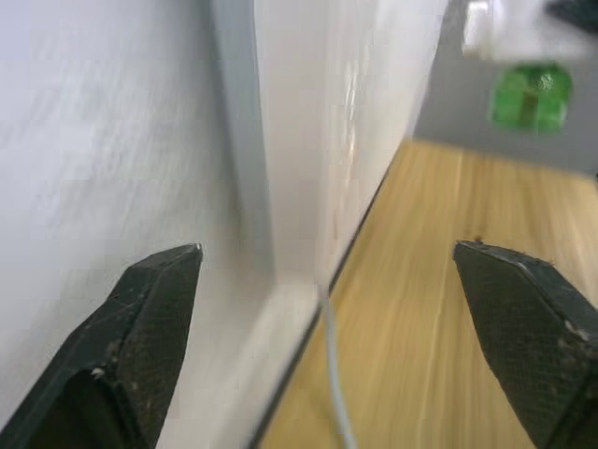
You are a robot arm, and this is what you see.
| farther target (the spot at (77, 253), the spot at (109, 377)) | the spot at (77, 253) |
| depth at the spot at (119, 138) | 9.7cm |
| point-to-point distance the spot at (189, 318)–the spot at (77, 253) | 3.4cm |
| camera range to the spot at (76, 172) | 8.9cm |
| distance camera to the spot at (189, 318) | 9.2cm |
| the spot at (86, 143) camera distance | 9.0cm |
| d(the spot at (126, 139), the spot at (86, 143)) | 1.1cm |
